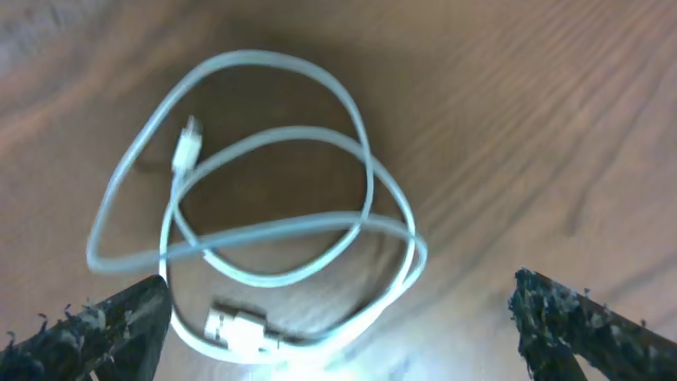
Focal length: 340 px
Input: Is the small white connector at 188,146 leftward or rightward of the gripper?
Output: left
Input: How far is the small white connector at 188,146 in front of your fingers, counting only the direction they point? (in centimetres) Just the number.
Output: 7.8
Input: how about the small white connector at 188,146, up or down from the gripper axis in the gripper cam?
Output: up
